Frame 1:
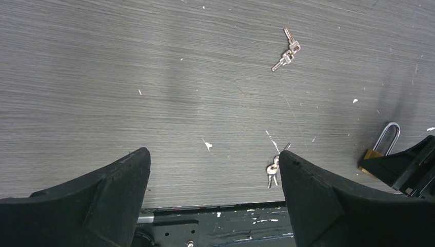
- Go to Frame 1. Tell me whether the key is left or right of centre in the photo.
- Right.
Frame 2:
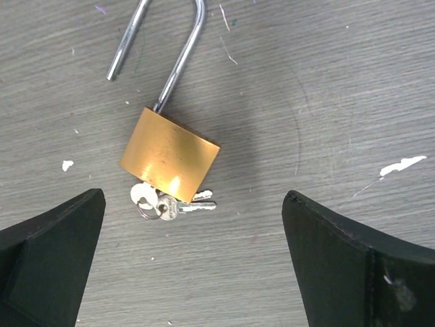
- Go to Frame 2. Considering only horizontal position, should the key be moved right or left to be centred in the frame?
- Right.
